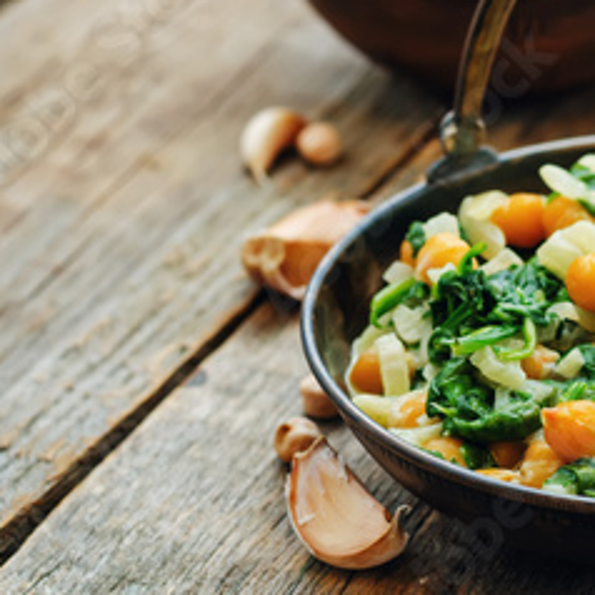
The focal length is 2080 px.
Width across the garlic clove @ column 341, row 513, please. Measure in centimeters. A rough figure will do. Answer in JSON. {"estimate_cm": 2}
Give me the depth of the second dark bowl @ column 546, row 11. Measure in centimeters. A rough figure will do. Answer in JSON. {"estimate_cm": 58}
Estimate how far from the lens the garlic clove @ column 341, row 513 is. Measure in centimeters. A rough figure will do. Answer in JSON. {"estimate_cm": 46}
